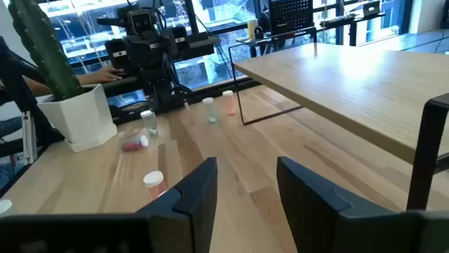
Only counting the approach direction, the white cap at x=153, y=178 is forward of the fingertip plane by 16 cm.
The arm's lateral step to align the jaws with the white cap at x=153, y=178 is 11 cm left.
